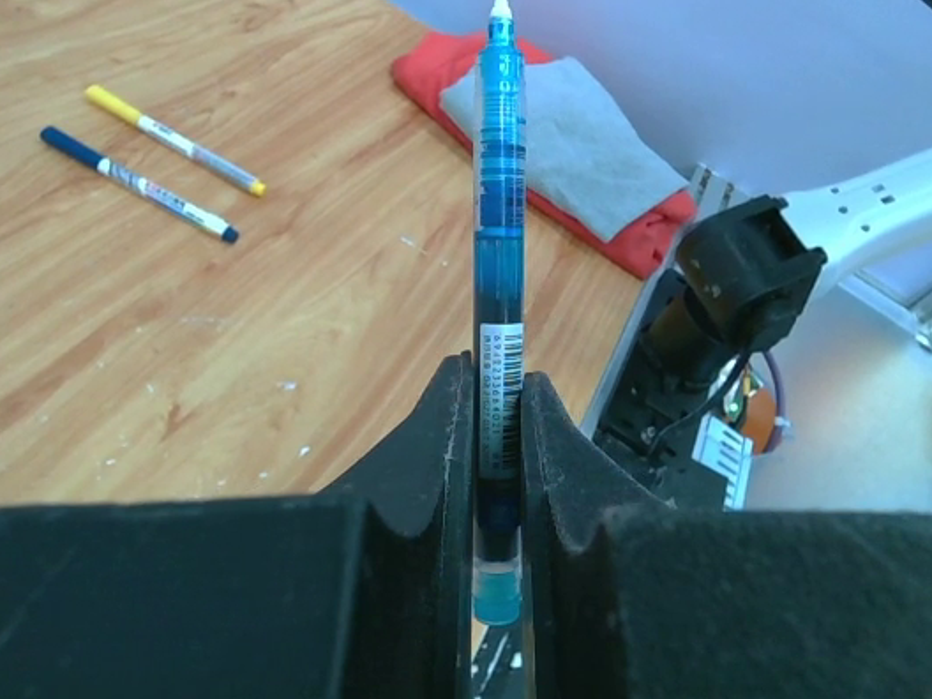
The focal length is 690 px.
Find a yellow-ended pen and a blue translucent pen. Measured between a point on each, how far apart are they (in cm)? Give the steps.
Yellow-ended pen: pixel (94, 94), depth ≈ 48.2 cm
Blue translucent pen: pixel (498, 240), depth ≈ 12.6 cm
Difference in the image plane ≈ 31.7 cm
Depth difference = 48.2 - 12.6 = 35.6 cm
Total distance = √(difference in the image plane² + depth difference²) = √(31.7² + 35.6²) = 47.7 cm
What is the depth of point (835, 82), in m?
0.666
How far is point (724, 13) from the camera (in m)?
0.668
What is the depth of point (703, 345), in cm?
48.7
